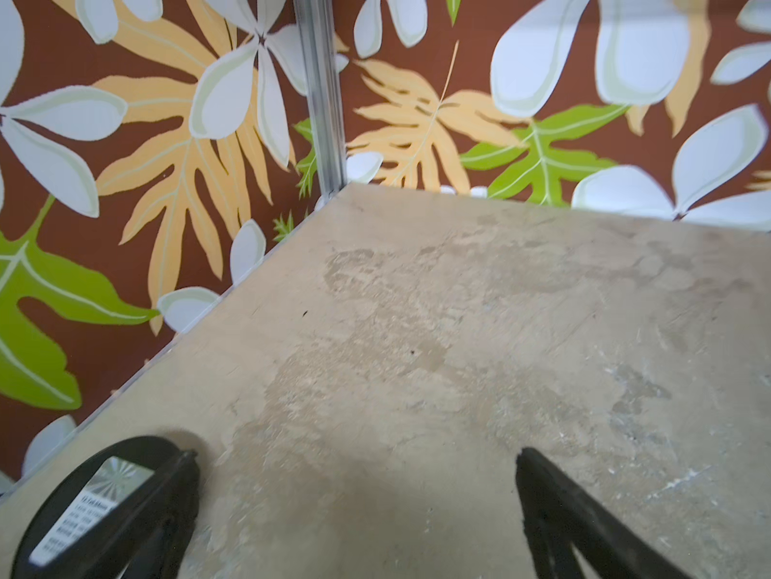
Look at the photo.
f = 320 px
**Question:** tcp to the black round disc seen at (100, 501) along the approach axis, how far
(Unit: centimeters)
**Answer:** 4.4cm

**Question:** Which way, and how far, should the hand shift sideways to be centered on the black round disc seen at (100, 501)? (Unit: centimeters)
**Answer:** Left 14.0cm

